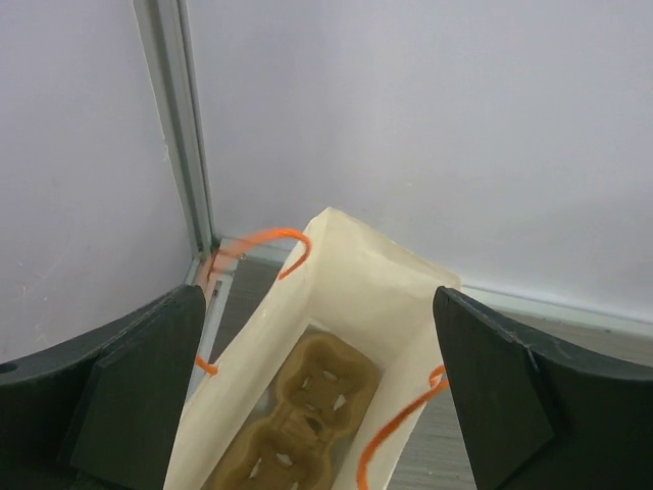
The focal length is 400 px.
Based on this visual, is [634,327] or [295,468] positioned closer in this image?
[295,468]

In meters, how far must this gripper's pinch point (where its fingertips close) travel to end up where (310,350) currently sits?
0.356

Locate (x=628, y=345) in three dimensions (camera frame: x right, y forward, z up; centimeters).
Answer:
(44.8, 59.1, -14.7)

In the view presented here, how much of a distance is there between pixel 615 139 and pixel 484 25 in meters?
0.177

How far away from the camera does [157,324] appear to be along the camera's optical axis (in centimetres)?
10.8

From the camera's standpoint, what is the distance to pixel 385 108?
38.0 cm

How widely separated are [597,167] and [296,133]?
0.309 m

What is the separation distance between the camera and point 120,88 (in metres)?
0.300

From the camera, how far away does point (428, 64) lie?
0.338m

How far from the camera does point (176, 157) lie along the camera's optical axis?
433mm

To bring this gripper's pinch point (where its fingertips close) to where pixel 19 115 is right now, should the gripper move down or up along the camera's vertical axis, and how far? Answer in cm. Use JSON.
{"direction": "up", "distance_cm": 8.6}

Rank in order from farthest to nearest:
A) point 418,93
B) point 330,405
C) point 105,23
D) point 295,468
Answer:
point 330,405 → point 295,468 → point 418,93 → point 105,23

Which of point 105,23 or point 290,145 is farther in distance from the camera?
point 290,145

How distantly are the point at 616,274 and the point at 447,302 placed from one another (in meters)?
0.540

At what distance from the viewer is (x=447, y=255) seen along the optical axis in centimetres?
56.3

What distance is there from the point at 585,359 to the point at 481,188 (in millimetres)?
396

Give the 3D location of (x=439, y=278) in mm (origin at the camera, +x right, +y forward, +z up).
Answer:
(81, 292, -23)

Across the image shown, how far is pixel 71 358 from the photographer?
0.080 m

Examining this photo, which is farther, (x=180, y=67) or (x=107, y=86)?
(x=180, y=67)

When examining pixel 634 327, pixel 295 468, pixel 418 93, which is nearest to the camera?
pixel 418 93

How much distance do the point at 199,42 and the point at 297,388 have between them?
0.375 m

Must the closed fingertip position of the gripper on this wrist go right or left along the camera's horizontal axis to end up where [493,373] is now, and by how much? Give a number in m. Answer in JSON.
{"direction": "right", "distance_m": 0.045}

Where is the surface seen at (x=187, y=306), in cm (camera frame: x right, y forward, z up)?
(-4.6, 13.2, -2.0)

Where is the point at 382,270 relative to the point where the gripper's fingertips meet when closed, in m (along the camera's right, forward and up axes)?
(0.046, 0.167, 0.000)

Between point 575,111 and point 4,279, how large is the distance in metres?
0.446

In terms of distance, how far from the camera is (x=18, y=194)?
0.217 m

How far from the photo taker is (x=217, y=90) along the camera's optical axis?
388 millimetres
